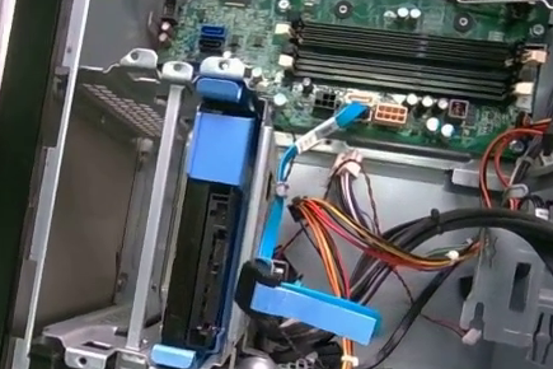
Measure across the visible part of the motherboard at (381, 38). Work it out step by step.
True span ≈ 24.4 cm
Endpoints: (158, 38), (546, 38)
Span in the image = 546 - 158 = 388 px
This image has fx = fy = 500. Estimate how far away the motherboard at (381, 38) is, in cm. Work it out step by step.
Depth = focal length · true span / span in the image = 500 · 24.4 / 388 = 31.4 cm
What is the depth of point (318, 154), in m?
0.34
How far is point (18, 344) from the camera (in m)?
0.20
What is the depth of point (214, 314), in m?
0.20
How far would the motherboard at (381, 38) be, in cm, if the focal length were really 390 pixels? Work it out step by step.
Depth = focal length · true span / span in the image = 390 · 24.4 / 388 = 24.5 cm
